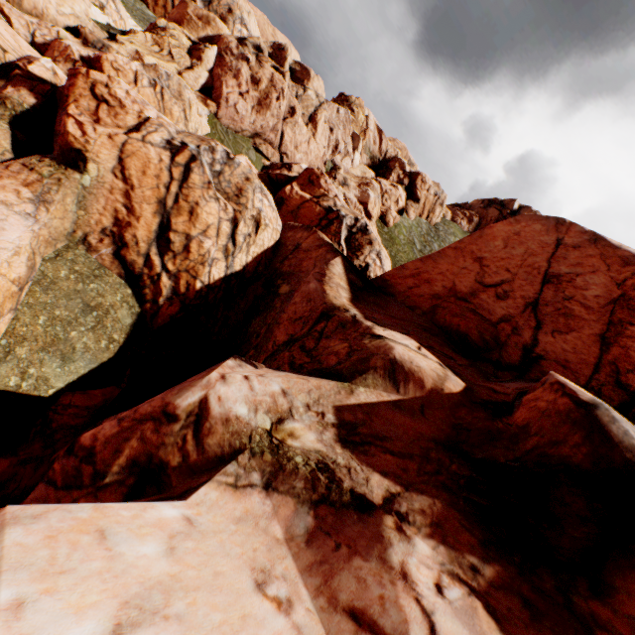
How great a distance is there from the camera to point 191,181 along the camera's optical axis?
15398mm

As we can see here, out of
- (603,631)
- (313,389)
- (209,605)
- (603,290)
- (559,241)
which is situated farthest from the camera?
(559,241)

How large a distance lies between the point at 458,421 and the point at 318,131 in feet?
106

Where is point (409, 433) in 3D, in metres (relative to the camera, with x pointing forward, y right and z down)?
(9.25, 2.67, 3.37)

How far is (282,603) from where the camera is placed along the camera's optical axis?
455cm

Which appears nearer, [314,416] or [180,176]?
[314,416]

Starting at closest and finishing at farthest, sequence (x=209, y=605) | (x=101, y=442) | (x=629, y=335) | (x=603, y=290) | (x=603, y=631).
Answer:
(x=209, y=605)
(x=603, y=631)
(x=101, y=442)
(x=629, y=335)
(x=603, y=290)

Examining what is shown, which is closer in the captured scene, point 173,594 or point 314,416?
point 173,594

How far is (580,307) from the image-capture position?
16391mm

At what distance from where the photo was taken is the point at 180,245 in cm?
1524

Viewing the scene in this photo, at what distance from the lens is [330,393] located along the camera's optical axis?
9.41m

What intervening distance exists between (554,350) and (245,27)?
296 ft

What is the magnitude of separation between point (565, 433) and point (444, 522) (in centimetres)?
427

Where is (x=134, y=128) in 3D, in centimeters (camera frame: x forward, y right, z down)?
(1485, -856, -884)

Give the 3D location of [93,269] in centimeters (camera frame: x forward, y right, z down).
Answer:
(1375, -969, -208)

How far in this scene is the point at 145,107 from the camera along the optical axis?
15.6m

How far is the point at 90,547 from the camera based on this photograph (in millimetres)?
3832

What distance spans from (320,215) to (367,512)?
2132 cm

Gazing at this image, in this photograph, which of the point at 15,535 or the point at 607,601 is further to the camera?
the point at 607,601

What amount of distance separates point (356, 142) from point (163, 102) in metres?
28.9

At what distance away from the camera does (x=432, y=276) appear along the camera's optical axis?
21.2 m

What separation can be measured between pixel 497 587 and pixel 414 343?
308 inches

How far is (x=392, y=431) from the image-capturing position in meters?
9.09
